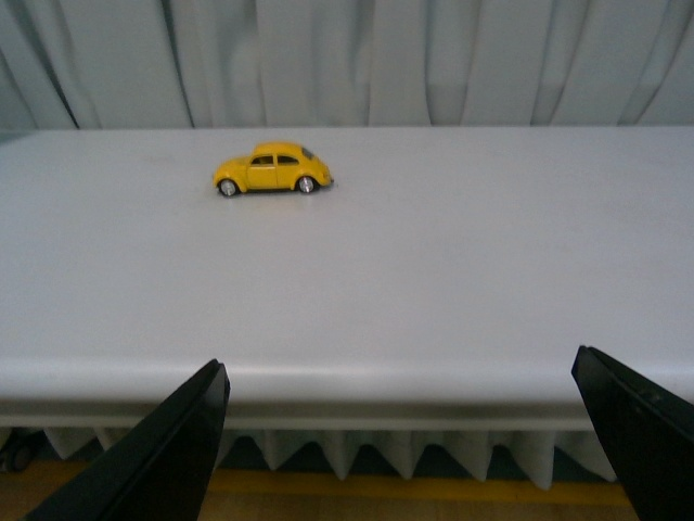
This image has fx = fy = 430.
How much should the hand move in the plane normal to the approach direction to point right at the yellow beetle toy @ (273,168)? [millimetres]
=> The gripper should go 87 millimetres to the left and 70 millimetres down.
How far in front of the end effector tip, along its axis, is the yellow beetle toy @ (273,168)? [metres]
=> Estimated 0.369 metres.
